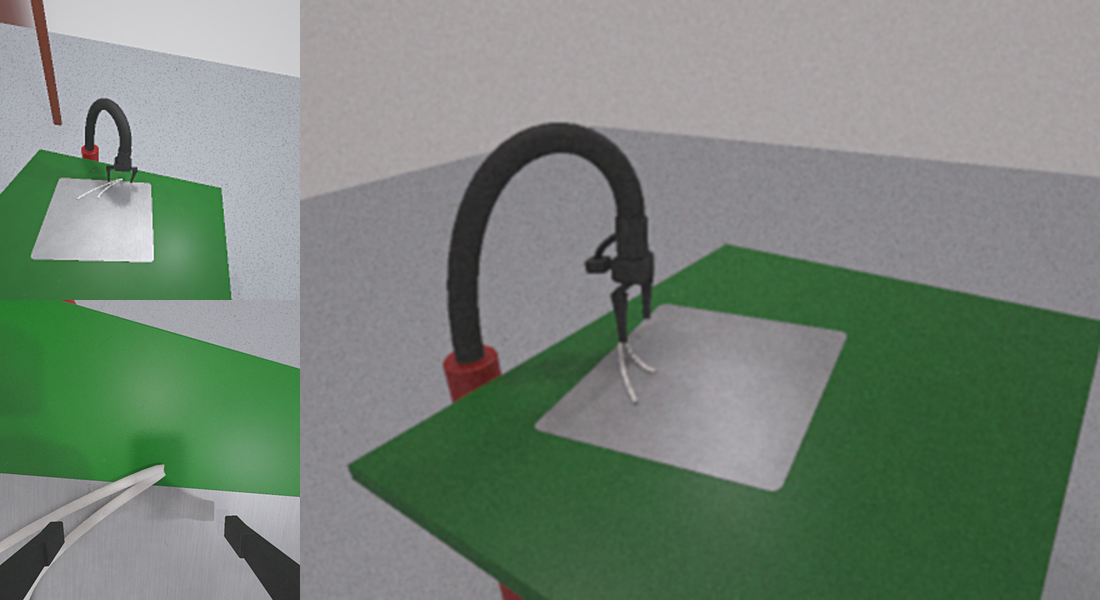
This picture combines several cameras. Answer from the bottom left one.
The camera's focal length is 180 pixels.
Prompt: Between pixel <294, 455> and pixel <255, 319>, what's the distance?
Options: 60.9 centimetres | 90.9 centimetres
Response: 90.9 centimetres

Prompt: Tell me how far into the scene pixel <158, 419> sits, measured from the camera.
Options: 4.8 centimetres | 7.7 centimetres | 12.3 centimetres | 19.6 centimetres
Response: 12.3 centimetres

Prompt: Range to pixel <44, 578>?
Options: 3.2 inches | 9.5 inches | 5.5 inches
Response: 5.5 inches

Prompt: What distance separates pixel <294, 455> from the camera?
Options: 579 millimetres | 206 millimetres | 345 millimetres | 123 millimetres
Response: 123 millimetres

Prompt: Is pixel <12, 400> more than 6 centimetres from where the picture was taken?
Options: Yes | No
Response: Yes

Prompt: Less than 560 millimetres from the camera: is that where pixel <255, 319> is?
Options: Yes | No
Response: No

